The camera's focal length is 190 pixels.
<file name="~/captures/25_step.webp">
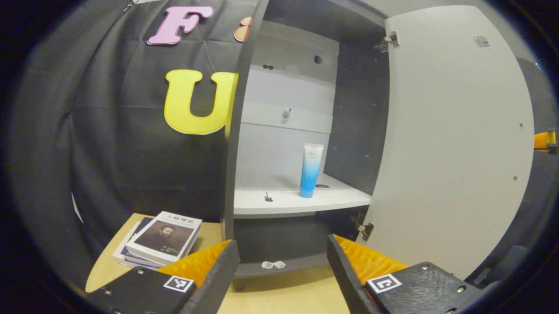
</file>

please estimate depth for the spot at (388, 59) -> around 40.7 centimeters
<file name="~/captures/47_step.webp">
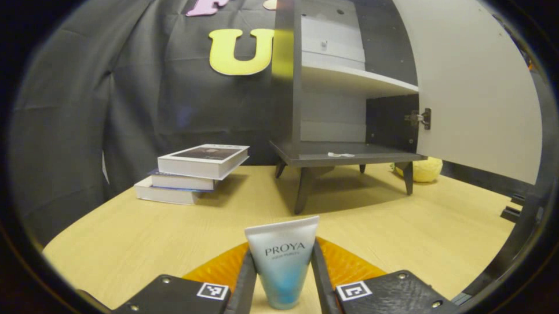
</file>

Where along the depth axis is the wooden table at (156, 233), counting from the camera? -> around 27.1 centimeters
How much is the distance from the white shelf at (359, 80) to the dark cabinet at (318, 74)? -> around 10.0 centimeters
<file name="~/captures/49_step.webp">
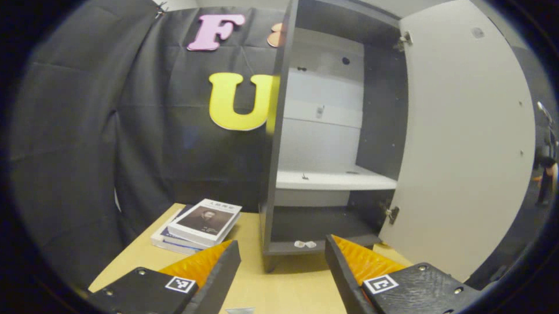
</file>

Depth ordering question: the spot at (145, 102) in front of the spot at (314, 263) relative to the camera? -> no
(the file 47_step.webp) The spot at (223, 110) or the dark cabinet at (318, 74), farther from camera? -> the spot at (223, 110)
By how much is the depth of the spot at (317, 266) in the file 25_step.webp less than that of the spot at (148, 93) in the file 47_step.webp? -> 19.5 centimeters
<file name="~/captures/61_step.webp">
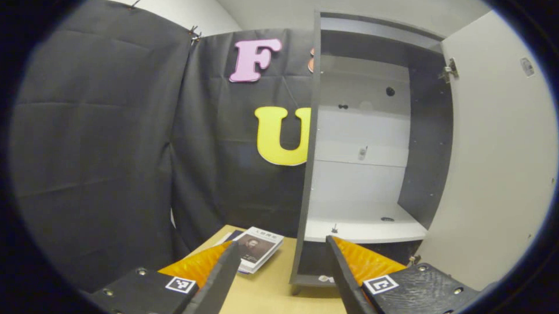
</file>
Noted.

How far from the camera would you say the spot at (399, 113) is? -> around 58.6 centimeters
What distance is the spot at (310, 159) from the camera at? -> around 38.4 centimeters
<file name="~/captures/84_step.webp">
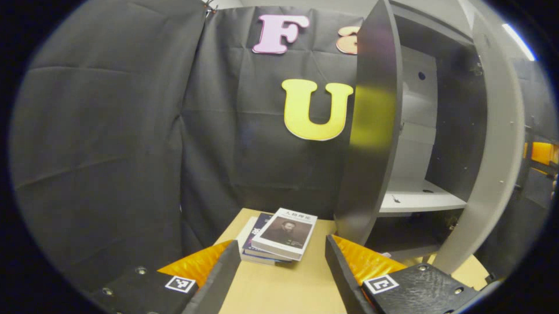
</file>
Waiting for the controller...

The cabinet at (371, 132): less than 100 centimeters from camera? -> yes
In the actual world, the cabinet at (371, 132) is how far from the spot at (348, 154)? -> around 23.3 centimeters
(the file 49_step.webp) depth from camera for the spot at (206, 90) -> around 80.3 centimeters
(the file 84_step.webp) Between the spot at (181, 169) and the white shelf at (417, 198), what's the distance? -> around 106.5 centimeters
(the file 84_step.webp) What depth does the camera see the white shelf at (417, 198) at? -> around 42.8 centimeters
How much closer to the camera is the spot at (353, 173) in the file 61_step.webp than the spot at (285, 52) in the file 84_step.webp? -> 15.5 centimeters
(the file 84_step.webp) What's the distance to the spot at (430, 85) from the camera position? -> around 53.7 centimeters
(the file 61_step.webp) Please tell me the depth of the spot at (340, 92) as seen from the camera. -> around 62.0 centimeters
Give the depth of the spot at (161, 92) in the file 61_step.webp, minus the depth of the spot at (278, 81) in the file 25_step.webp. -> 20.8 centimeters
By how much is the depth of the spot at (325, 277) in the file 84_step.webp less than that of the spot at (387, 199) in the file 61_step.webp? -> 13.2 centimeters
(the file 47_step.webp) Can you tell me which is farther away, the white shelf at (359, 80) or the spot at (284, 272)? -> the white shelf at (359, 80)
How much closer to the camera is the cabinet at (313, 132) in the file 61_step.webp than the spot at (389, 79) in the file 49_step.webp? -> 13.6 centimeters
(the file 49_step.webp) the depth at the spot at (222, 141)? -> around 84.8 centimeters
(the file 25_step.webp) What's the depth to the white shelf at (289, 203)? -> around 40.7 centimeters
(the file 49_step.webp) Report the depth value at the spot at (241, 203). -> around 91.7 centimeters
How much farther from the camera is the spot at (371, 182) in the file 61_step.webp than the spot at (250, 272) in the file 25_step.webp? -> 23.4 centimeters
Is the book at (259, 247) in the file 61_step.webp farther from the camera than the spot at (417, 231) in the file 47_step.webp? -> yes
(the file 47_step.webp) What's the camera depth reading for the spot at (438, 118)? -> around 31.7 centimeters
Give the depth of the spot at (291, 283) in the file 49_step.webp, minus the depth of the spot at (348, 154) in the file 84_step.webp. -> -26.3 centimeters
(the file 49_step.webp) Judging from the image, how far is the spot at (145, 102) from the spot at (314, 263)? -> around 110.8 centimeters
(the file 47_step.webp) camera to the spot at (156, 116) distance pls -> around 69.3 centimeters
